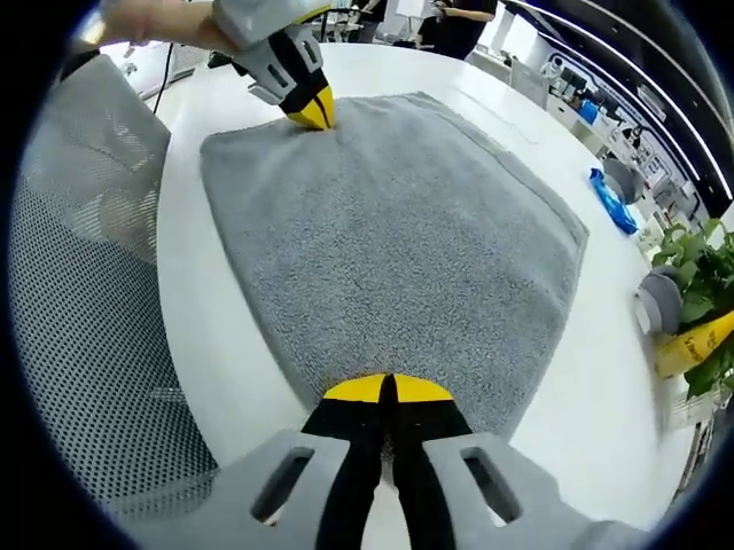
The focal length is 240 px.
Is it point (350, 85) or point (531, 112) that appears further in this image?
point (531, 112)

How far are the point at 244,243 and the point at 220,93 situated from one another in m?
0.350

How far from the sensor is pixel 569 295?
17.9cm

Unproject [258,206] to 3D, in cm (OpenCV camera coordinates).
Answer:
(-8.8, -4.4, 15.7)

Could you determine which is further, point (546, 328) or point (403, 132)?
point (403, 132)

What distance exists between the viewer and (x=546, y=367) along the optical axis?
0.139m

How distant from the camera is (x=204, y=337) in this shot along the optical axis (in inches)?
4.26

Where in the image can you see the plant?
(701, 259)

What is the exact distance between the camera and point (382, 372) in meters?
0.118

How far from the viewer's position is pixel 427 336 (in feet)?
0.441

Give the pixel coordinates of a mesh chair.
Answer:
(80,264)

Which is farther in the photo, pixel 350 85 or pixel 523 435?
pixel 350 85

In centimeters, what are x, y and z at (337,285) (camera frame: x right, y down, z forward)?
(-2.5, 1.1, 14.0)

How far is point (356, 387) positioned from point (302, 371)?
38 mm

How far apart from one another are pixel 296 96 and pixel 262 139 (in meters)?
0.058

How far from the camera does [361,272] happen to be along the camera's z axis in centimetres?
14.7

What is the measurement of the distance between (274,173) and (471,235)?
167 millimetres

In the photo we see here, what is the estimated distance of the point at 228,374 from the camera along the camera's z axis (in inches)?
4.04

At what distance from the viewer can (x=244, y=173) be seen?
0.561 ft
